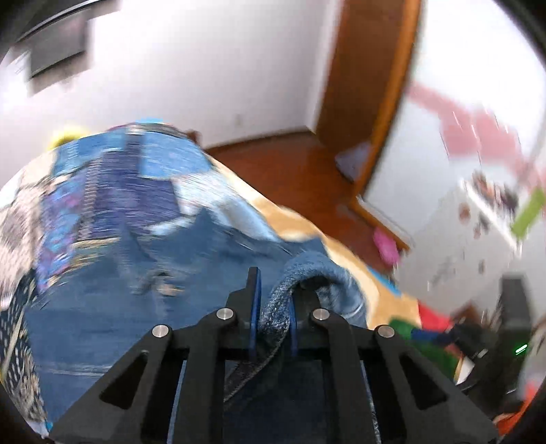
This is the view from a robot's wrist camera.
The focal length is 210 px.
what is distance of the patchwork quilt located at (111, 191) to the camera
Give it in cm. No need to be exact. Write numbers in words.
thirty-four centimetres

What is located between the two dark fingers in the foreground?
A bunched piece of blue fabric.

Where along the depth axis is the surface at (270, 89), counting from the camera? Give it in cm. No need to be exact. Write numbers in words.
one hundred forty-nine centimetres

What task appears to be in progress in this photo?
A gripper appears to be grasping and handling a piece of blue fabric.

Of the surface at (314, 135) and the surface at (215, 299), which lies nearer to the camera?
the surface at (215, 299)

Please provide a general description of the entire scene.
The photo shows an indoor room in which a dark two-fingered gripper is positioned over blue fabric, some of which is bunched up between its fingers. Blue and patterned fabrics cover much of the left side of the view. Behind them are pale surfaces, a reddish-brown floor and an upright brown wooden edge, all of which are blurred.

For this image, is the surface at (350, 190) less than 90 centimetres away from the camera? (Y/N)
N

